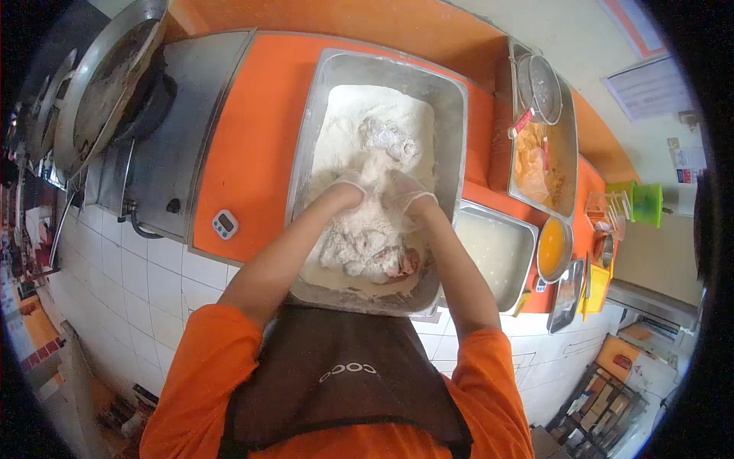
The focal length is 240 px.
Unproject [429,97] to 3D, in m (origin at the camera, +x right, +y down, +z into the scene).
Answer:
(0.193, -0.333, 0.512)

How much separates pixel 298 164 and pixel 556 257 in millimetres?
928

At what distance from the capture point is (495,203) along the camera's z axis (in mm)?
592

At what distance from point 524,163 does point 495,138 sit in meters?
0.12

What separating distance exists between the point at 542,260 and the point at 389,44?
3.148 feet

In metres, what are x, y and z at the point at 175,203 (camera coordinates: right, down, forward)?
(-0.486, -0.068, 0.504)

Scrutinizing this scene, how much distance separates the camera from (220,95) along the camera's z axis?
497 millimetres

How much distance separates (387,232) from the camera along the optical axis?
1.567 feet

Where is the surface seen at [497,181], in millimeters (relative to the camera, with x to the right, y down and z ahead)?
(429, -140, 597)

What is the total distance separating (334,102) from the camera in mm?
515

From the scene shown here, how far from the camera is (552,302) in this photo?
0.67 m

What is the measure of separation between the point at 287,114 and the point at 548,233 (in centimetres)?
93.0

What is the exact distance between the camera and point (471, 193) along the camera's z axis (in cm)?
60.2

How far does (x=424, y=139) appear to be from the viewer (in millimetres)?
559

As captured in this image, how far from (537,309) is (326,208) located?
0.86m

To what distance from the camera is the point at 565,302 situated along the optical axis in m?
0.66

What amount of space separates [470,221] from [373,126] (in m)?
0.33

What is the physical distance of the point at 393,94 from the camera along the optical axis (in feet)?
1.75
